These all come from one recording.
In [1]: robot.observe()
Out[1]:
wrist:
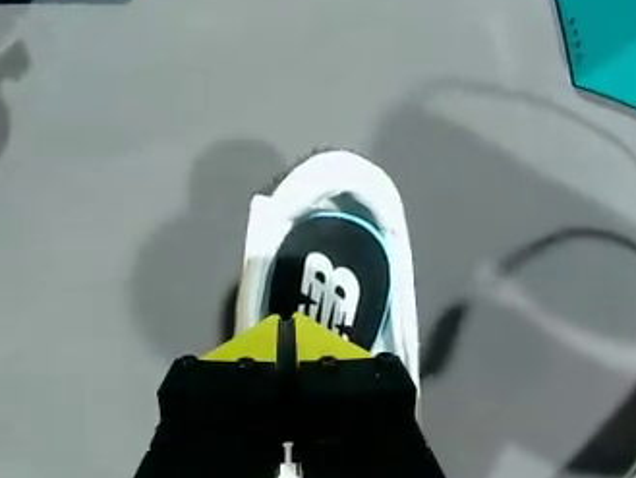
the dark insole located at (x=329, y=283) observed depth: 199 millimetres
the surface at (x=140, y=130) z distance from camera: 264 millimetres
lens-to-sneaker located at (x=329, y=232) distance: 186 millimetres
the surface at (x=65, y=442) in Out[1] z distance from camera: 238 millimetres
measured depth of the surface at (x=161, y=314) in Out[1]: 257 millimetres
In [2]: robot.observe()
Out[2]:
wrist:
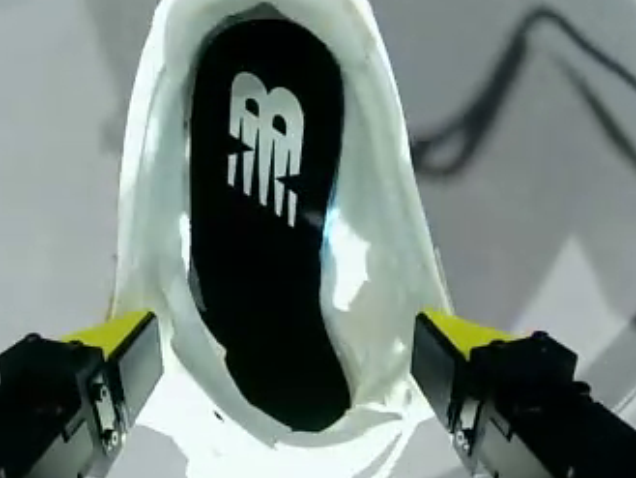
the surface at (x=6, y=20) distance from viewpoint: 150 millimetres
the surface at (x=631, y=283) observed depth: 256 millimetres
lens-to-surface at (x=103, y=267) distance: 201 millimetres
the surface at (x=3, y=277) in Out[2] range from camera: 196 millimetres
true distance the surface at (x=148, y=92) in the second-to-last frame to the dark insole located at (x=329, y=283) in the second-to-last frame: 193 millimetres
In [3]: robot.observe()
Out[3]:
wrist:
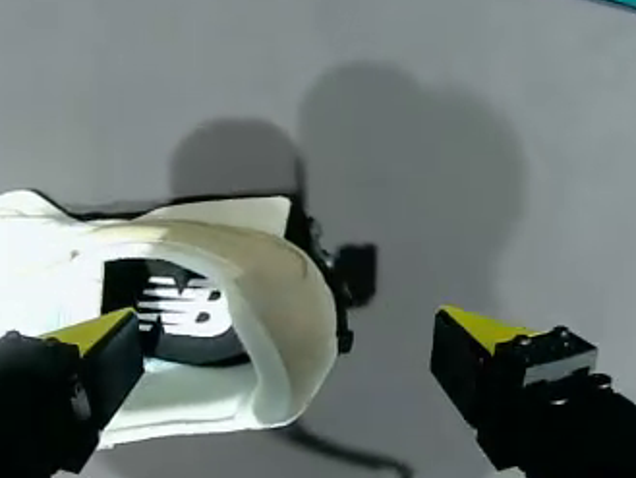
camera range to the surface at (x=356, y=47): 206 millimetres
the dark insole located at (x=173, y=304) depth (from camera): 181 millimetres
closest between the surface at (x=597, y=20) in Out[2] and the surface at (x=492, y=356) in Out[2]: The surface at (x=492, y=356) in Out[2]
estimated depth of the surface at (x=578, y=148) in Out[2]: 213 millimetres
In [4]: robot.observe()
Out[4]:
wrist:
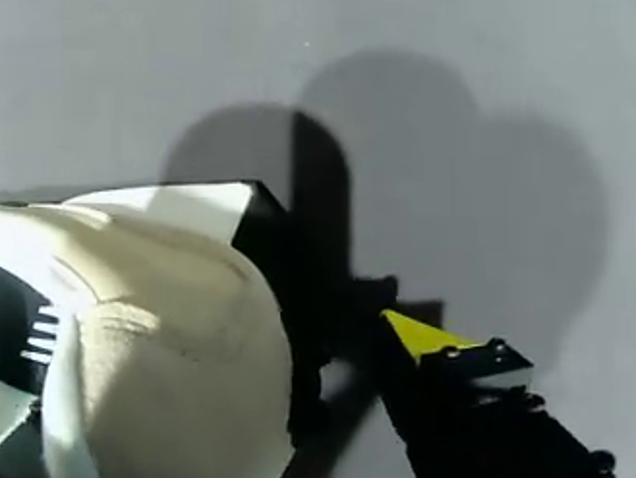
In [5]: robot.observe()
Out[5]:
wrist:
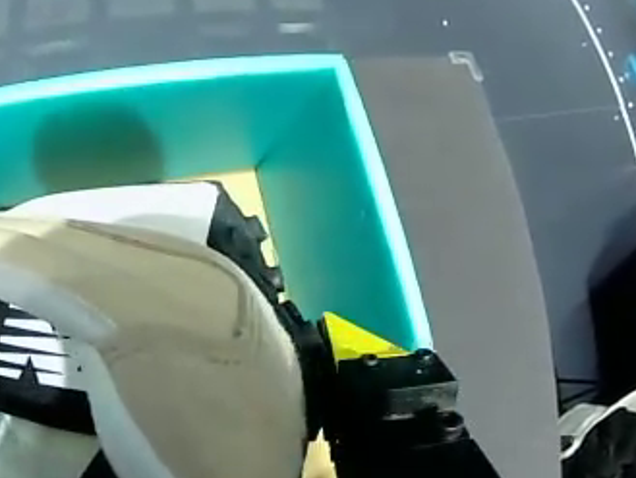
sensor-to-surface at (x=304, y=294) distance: 255 millimetres
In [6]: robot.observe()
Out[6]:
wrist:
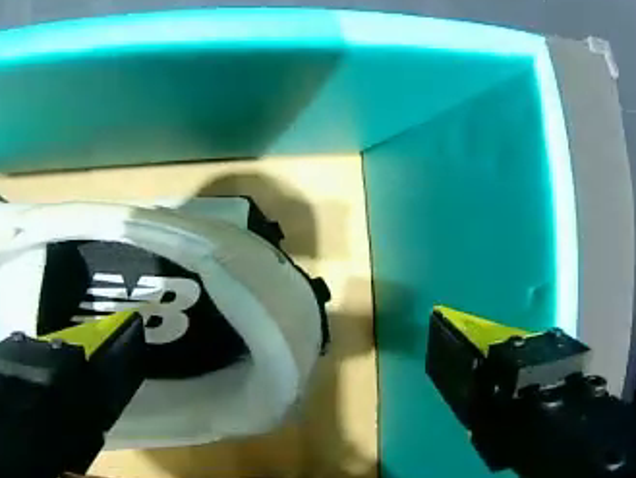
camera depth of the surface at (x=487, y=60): 89 millimetres
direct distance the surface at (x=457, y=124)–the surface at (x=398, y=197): 57 millimetres
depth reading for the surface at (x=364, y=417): 229 millimetres
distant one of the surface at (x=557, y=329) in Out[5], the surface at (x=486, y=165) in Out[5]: The surface at (x=557, y=329) in Out[5]
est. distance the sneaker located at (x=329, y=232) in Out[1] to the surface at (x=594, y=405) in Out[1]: 314 millimetres
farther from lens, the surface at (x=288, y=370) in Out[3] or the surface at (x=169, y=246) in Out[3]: The surface at (x=169, y=246) in Out[3]
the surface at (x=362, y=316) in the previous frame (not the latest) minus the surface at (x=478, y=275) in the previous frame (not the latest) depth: -173 millimetres
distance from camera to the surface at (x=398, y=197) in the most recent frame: 183 millimetres
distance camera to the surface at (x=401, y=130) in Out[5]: 354 millimetres
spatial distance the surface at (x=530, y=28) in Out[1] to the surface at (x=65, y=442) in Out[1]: 527 millimetres
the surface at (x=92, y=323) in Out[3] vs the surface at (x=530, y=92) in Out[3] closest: The surface at (x=92, y=323) in Out[3]
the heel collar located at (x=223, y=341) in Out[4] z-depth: 70 millimetres
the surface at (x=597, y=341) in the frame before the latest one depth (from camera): 1451 millimetres
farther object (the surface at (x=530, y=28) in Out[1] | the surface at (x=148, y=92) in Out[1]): The surface at (x=530, y=28) in Out[1]
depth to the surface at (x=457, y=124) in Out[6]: 131 millimetres
